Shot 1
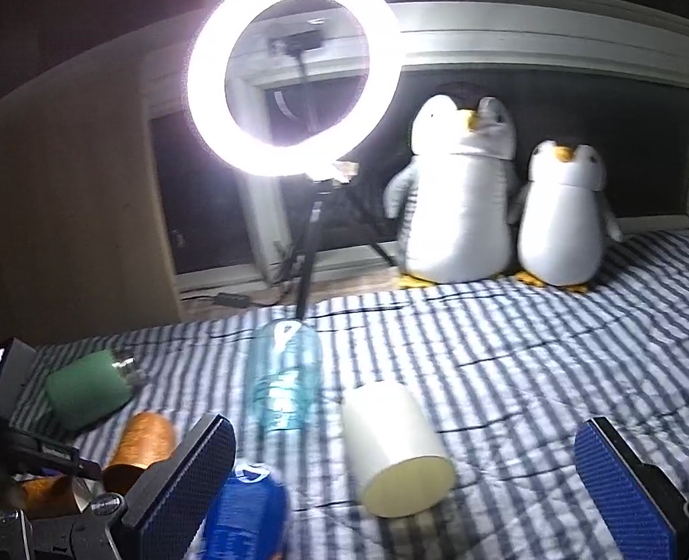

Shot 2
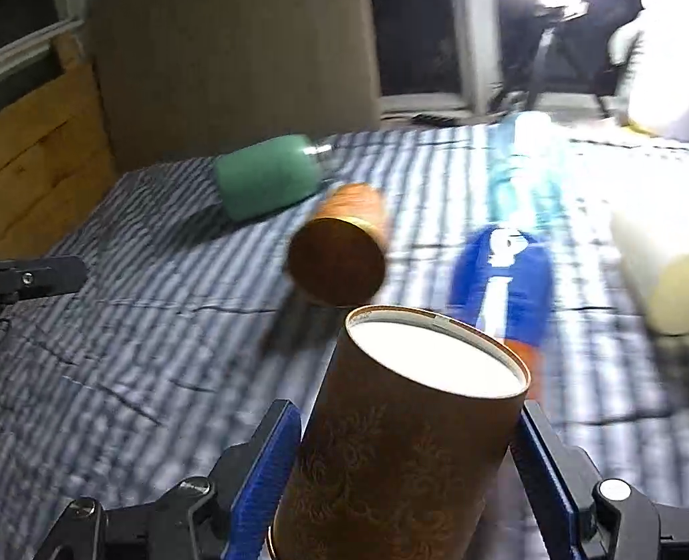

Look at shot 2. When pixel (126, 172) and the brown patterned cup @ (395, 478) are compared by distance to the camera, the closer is the brown patterned cup @ (395, 478).
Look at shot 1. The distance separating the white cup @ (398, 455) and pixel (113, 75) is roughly 62.4 cm.
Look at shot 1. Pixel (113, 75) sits 49.5 cm from the camera.
